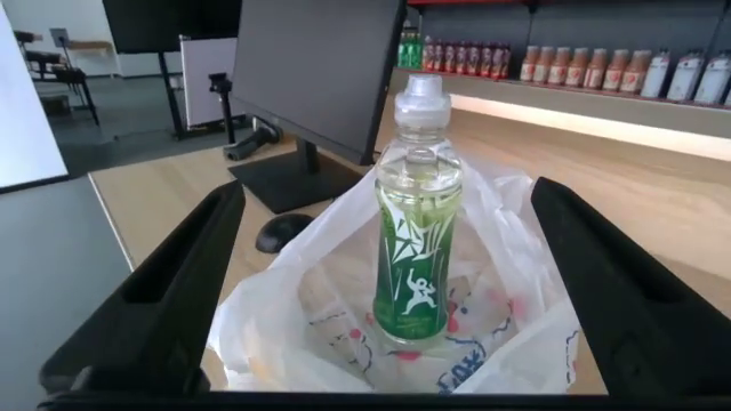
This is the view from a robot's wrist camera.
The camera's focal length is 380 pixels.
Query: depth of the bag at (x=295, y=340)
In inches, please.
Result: 12.5 inches
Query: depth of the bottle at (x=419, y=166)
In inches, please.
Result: 10.1 inches
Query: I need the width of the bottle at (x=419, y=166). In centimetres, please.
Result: 5.5 centimetres
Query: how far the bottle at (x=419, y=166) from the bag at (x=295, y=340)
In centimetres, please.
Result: 18.1 centimetres
